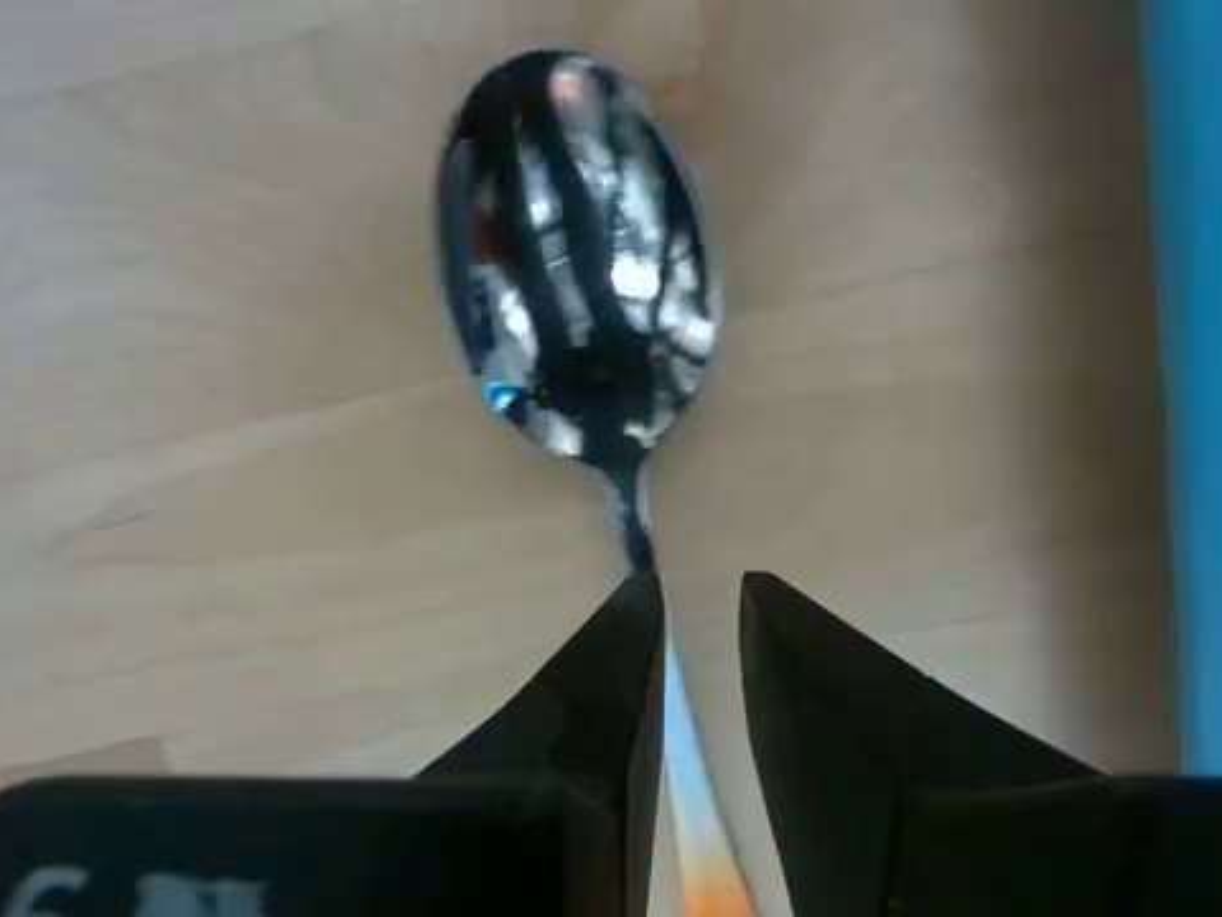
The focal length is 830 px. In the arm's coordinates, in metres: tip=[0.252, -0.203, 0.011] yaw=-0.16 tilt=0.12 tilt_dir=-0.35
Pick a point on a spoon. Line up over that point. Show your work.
Spoon: at (581, 255)
Going straight down, the gripper lands at: (647, 506)
Offset right in the image ≈ -0.012 m
Offset up in the image ≈ 0.045 m
Image right, in the arm's axes = (cos(yaw), sin(yaw)) = (cos(-0.16), sin(-0.16)) = (0.987, -0.159)
Image up, in the arm's axes = (-sin(yaw), cos(yaw)) = (0.159, 0.987)
Move = offset right × image right + offset up × image up = -0.012 × (0.987, -0.159) + 0.045 × (0.159, 0.987) = (-0.005, 0.046) m
Target = tip + move = (0.252, -0.203) + (-0.005, 0.046) = (0.247, -0.157) m
Distance to move = √((-0.005)² + 0.046²) = 0.046 m
Already lined up (within 0.02 m)? 0.046 ≥ 0.02, so no
